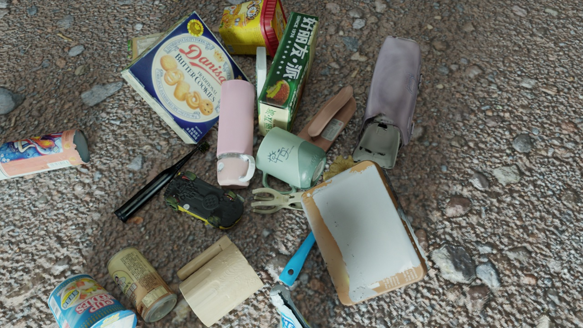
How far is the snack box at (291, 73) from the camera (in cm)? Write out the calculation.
Edges: (303, 14), (265, 135)
Physical size parallel to the image plane ≈ 25.2 cm
Size in the image = √((303 - 265)² + (135 - 14)²) = 127 px
Focal length ≈ 420 px
Depth = focal length × physical size / size in the image = 420 × 25.2 / 127 = 83.3 cm
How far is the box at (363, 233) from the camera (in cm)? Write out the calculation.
Edges: (341, 172), (389, 291)
Physical size parallel to the image plane ≈ 19.0 cm
Size in the image = √((389 - 341)² + (291 - 172)²) = 128 px
Depth = focal length × physical size / size in the image = 420 × 19.0 / 128 = 62.3 cm
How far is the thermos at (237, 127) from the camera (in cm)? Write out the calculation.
Edges: (235, 79), (235, 188)
Physical size parallel to the image plane ≈ 20.0 cm
Size in the image = 188 - 79 = 109 px
Depth = focal length × physical size / size in the image = 420 × 20.0 / 109 = 77.1 cm
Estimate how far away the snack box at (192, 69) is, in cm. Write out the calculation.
Edges: (148, 46), (217, 121)
Physical size parallel to the image plane ≈ 19.6 cm
Size in the image = √((217 - 148)² + (121 - 46)²) = 102 px
Depth = focal length × physical size / size in the image = 420 × 19.6 / 102 = 80.7 cm
